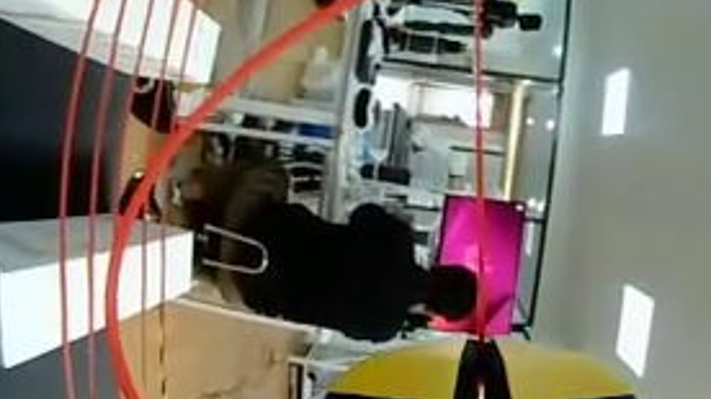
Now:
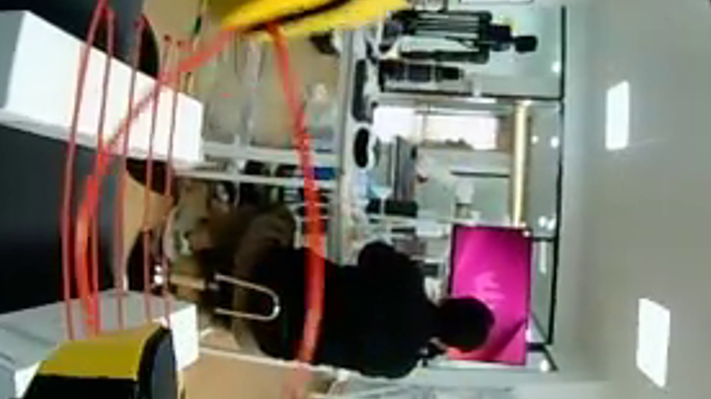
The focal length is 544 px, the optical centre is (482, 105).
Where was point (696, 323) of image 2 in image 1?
[681, 313]
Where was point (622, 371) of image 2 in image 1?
[600, 357]
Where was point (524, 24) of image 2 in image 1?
[530, 3]
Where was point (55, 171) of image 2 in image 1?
[62, 81]
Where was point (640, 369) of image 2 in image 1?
[619, 356]
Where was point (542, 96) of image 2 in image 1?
[541, 77]
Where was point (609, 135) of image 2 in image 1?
[605, 120]
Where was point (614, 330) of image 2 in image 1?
[596, 315]
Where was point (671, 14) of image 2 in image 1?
[677, 3]
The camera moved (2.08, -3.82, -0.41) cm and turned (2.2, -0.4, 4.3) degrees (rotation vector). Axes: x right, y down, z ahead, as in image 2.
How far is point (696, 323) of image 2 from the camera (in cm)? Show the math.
Match in image 1: (681, 313)
Lens distortion: too large to triangulate
Estimated depth ≈ 292.8 cm
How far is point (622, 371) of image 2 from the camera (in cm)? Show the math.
Match in image 1: (600, 357)
Lens distortion: too large to triangulate
Estimated depth ≈ 406.8 cm
